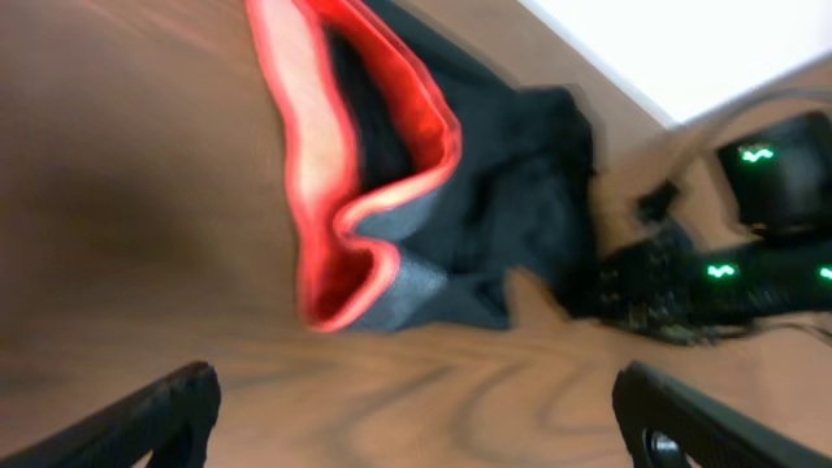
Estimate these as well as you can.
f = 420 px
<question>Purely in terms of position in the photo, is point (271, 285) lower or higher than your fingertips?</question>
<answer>higher</answer>
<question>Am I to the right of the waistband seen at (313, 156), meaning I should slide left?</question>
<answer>yes</answer>
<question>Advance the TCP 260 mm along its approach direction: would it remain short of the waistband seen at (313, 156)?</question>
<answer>no</answer>
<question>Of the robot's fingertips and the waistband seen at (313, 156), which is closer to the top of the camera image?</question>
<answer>the waistband seen at (313, 156)</answer>
